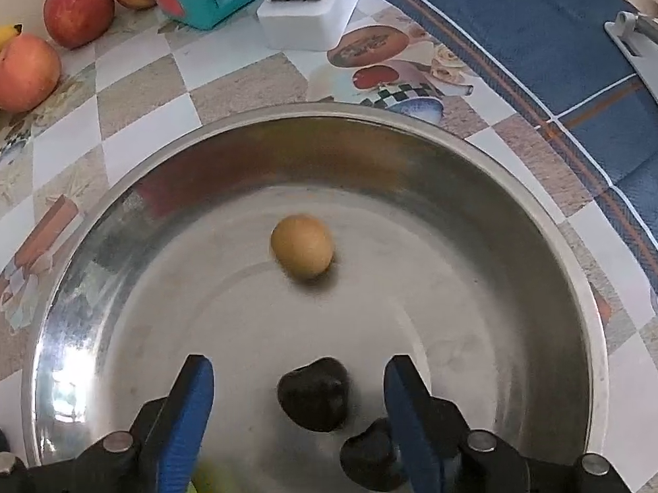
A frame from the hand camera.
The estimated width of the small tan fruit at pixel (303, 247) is 2.9 centimetres.
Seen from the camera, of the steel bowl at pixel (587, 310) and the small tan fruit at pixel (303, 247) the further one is the small tan fruit.
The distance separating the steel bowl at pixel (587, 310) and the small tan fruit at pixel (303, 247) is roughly 11.0 centimetres.
